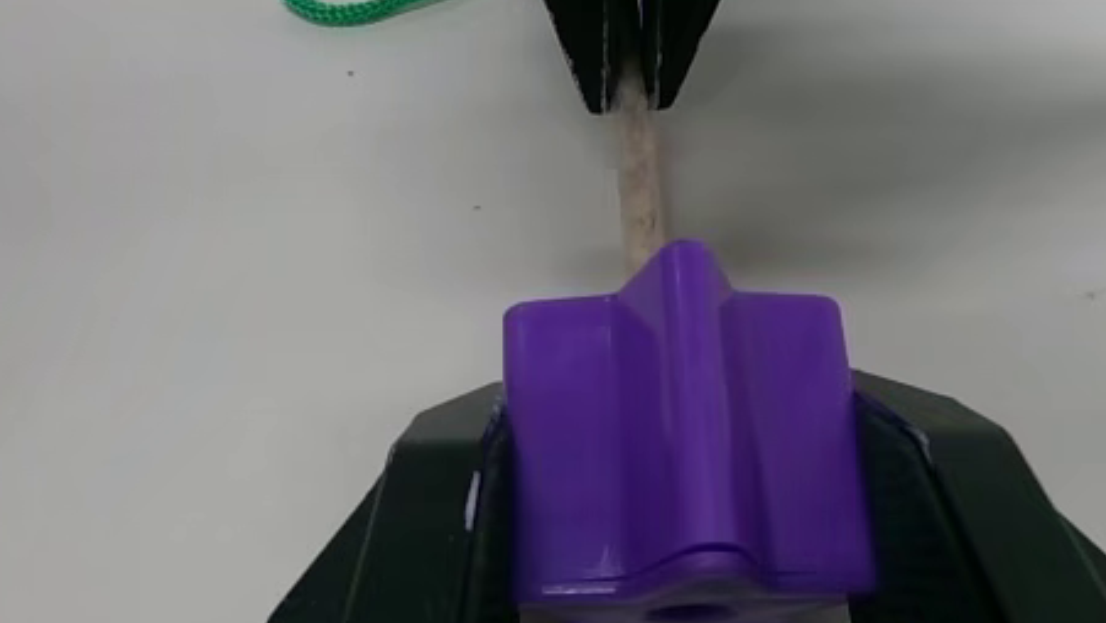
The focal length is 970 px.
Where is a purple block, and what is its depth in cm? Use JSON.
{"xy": [682, 405], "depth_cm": 7.3}
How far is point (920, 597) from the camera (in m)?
0.07
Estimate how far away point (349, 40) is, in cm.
13.0
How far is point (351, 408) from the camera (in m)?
0.11
